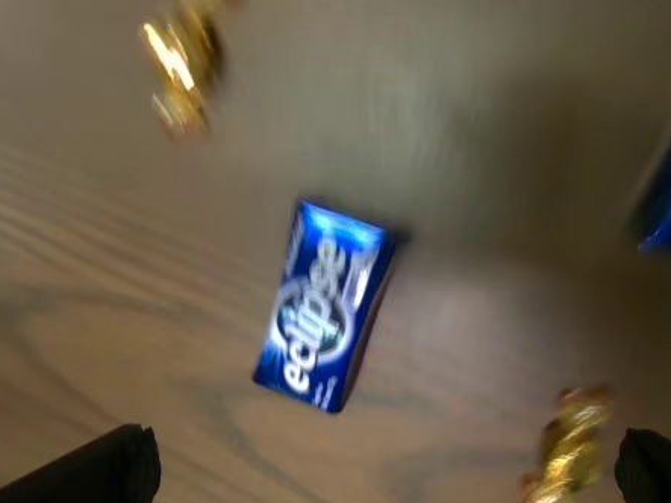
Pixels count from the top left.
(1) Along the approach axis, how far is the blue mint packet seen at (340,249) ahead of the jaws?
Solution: 8.4cm.
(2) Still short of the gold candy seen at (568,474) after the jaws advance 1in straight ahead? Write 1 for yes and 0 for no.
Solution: 1
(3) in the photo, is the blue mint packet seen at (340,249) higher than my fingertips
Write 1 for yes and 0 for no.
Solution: 1.
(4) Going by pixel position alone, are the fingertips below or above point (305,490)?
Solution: Above.
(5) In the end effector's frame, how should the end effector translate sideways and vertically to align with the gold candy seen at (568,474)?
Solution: Right by 6.5cm; down by 8.1cm.
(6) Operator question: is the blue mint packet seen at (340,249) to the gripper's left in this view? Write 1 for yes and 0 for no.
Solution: 1
